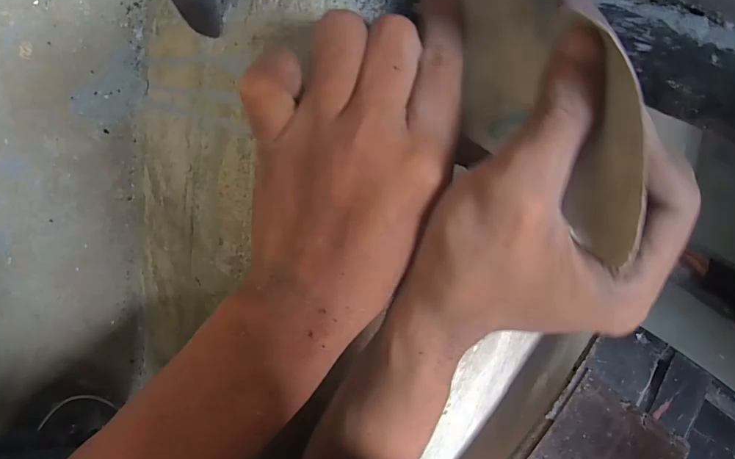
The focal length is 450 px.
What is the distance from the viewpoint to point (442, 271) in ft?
0.51

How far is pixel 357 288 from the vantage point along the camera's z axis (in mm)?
174

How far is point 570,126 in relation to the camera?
0.415ft

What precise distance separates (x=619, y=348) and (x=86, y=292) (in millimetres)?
797

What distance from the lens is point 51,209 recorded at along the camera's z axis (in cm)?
27.3

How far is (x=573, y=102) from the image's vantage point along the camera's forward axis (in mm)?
125

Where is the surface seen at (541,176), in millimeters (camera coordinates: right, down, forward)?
(53, -17, 128)

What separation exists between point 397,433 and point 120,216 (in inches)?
10.39

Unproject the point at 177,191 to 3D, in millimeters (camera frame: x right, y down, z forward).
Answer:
(-120, -27, 270)

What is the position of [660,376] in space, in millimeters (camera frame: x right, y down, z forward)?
(533, 220, 641)

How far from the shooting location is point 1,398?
10.91 inches

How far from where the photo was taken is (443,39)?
0.17 m

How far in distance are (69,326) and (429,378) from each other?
30.4 cm

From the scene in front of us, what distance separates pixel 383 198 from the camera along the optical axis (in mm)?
154

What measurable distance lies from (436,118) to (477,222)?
1.63 inches

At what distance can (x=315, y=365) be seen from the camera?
0.18 metres
